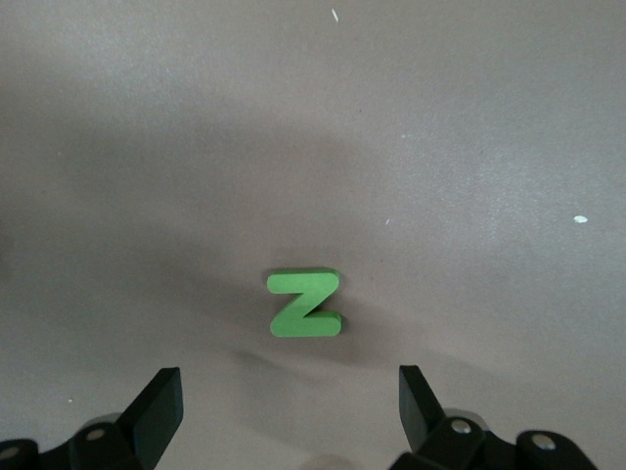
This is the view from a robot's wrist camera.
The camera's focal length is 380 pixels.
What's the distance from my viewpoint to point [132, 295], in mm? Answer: The camera is 178 millimetres from point [132, 295].
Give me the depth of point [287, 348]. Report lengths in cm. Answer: Around 17.8 centimetres.
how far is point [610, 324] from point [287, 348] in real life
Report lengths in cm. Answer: Roughly 14.6 centimetres in a straight line.
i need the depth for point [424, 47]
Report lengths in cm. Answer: Roughly 15.1 centimetres from the viewpoint.
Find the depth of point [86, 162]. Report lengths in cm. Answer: Maybe 16.7 centimetres.
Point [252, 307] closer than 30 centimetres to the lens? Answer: Yep.
